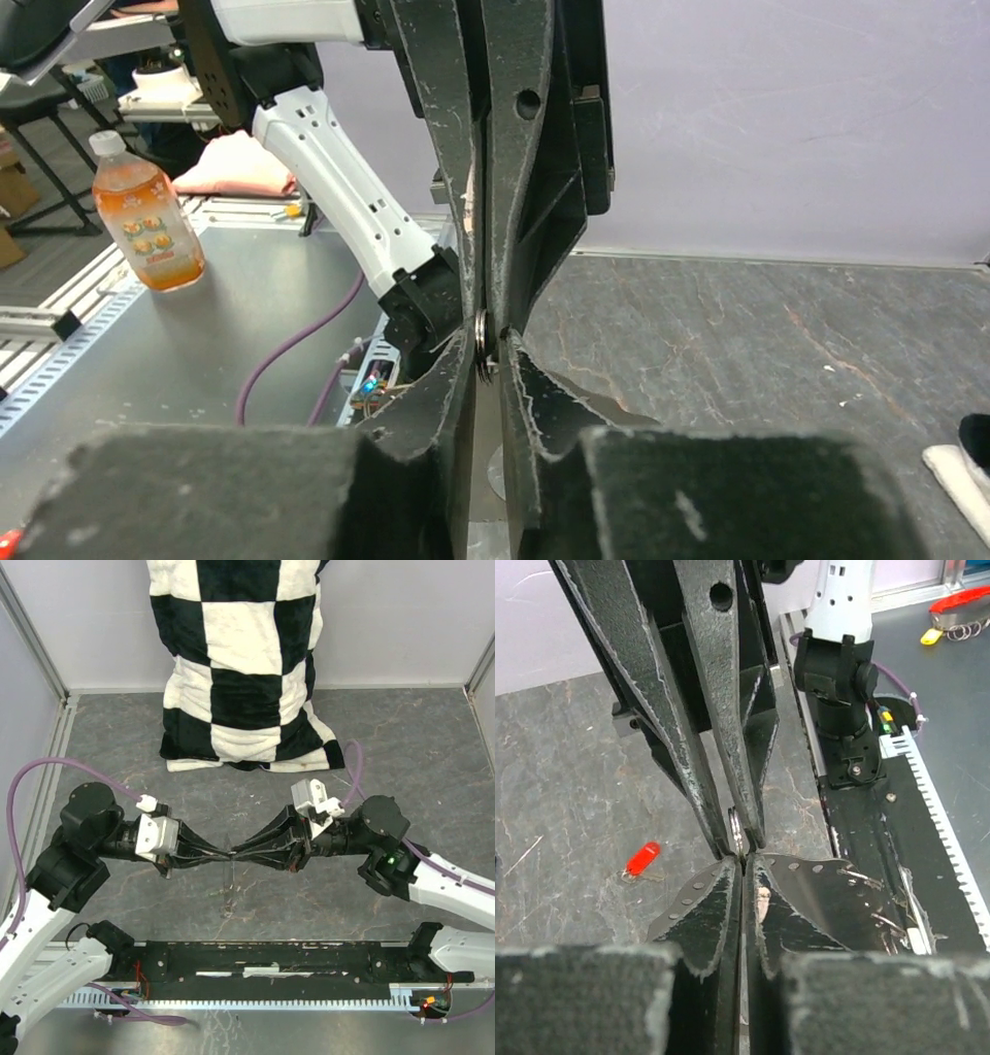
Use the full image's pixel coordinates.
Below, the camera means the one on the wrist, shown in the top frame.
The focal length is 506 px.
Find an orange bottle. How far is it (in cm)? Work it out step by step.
Position in the image: (142, 213)
Edges: (104, 132), (177, 287)
Size in pixels = √((177 - 104)² + (287 - 132)²) = 171 px
Physical size ≈ 20.2 cm
Depth = focal length · physical size / size in pixels = 506 · 20.2 / 171 = 59.8 cm
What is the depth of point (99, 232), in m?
2.188
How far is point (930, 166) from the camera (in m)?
0.652
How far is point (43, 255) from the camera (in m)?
2.106
